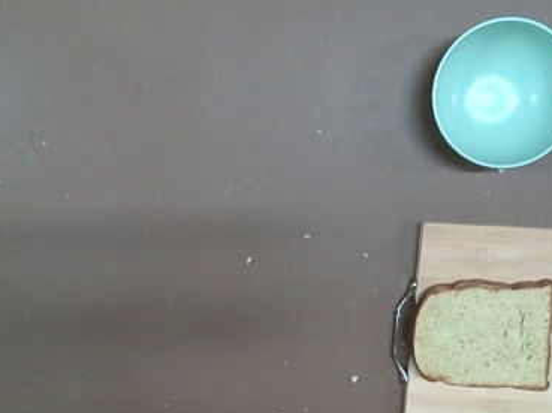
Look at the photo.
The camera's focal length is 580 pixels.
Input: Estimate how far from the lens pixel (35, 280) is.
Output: 63.1cm
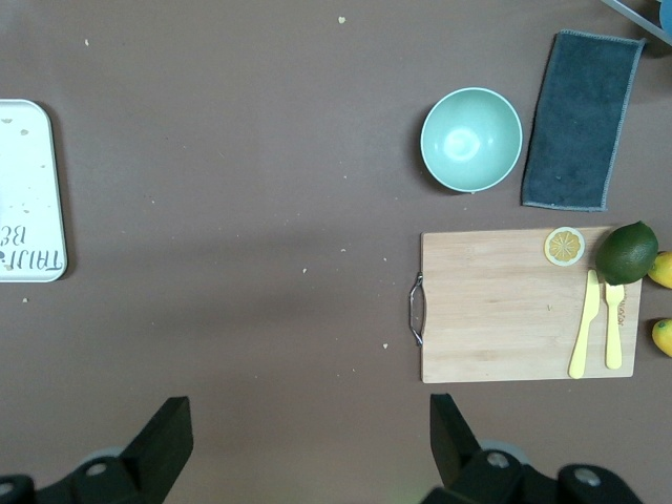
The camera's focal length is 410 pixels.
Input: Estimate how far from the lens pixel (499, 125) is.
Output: 54.7cm
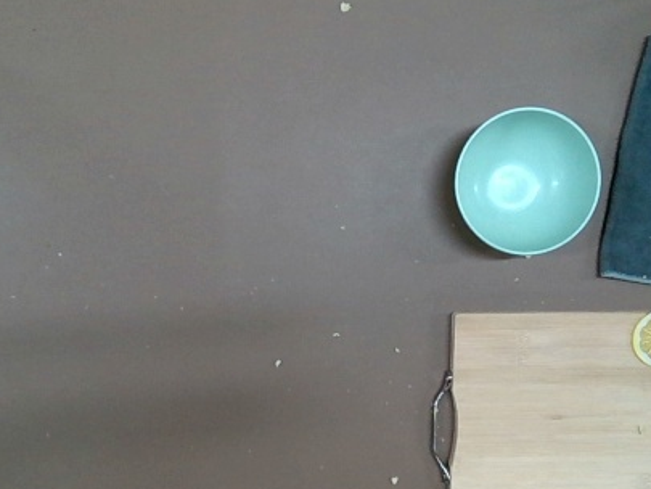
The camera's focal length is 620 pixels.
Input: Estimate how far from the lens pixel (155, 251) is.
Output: 62.7cm
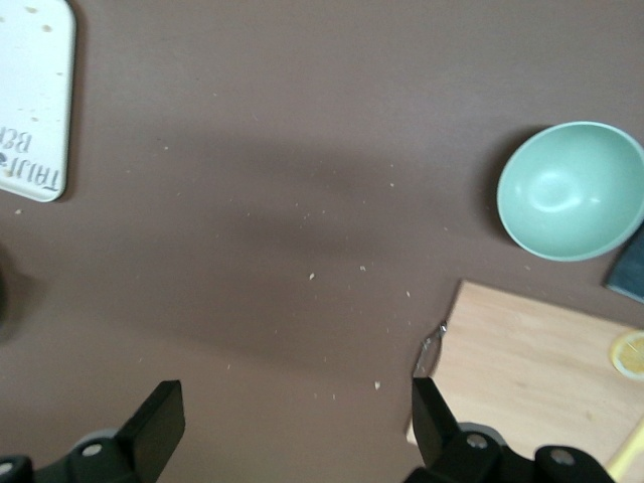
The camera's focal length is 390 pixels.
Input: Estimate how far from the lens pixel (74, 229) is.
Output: 55.2cm
